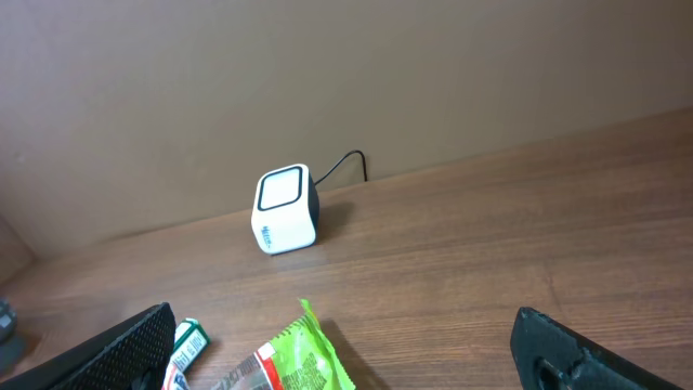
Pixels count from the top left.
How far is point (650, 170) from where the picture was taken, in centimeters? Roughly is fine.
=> It's 40 cm away.
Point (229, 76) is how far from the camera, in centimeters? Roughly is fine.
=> Around 59 cm.
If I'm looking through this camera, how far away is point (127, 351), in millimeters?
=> Close to 74 mm.
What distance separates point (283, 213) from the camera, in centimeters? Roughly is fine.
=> Maybe 49 cm.
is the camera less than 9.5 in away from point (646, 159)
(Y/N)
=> N.
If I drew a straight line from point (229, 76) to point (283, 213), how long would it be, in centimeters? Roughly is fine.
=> My estimate is 27 cm.
